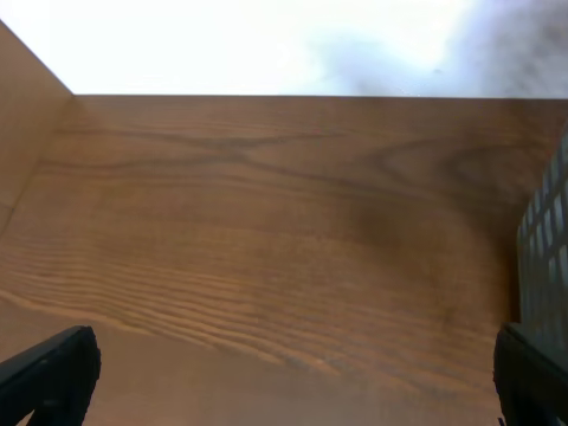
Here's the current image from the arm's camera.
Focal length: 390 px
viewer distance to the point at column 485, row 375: 8.1 cm
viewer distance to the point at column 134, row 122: 59.9 cm
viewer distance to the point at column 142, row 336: 44.4 cm
